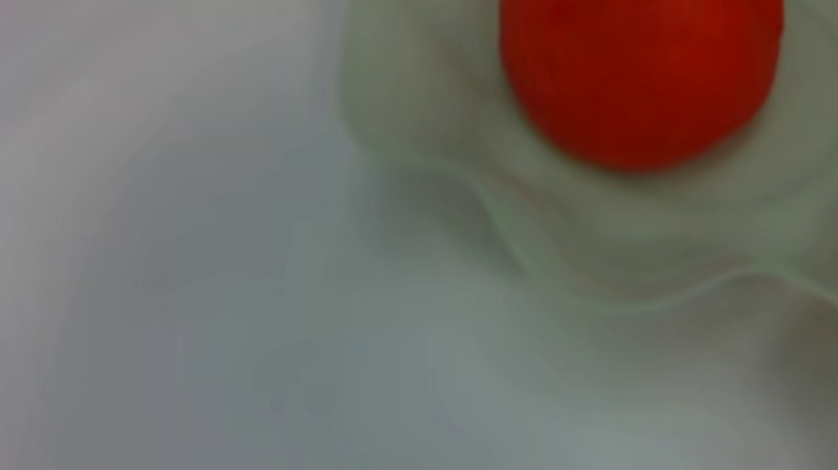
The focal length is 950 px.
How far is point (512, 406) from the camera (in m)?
0.260
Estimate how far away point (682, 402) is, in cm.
25.7
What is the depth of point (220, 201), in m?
0.293
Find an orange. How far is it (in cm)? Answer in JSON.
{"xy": [638, 37], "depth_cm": 24.5}
